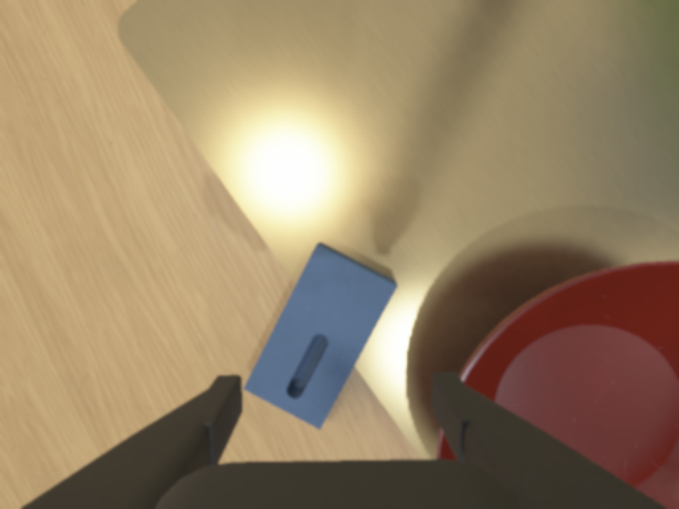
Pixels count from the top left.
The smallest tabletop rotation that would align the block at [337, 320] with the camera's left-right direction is 63°.
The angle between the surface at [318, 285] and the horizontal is 0°.
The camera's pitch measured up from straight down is 7°.
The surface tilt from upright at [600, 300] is 43°.
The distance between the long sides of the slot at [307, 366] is 0.010 m.
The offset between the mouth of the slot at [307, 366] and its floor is 0.016 m.
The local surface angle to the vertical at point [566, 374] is 90°.
